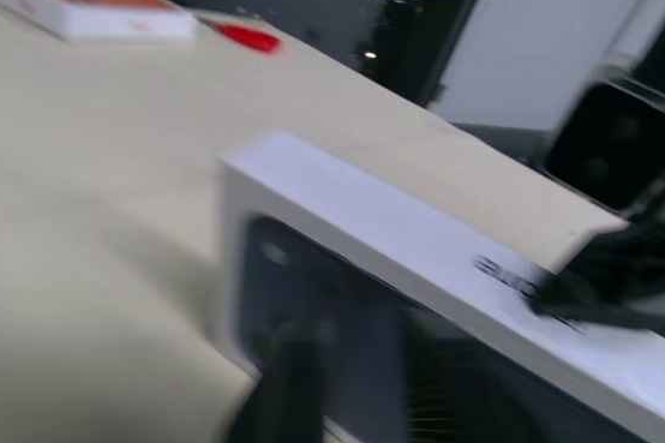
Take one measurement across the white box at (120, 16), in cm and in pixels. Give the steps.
True span ≈ 17.5 cm
Edges: (24, 16), (193, 16)
Span in pixels = 193 − 24 = 169 px
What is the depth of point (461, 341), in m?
0.09
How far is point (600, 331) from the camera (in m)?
0.12
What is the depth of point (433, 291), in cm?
12.3
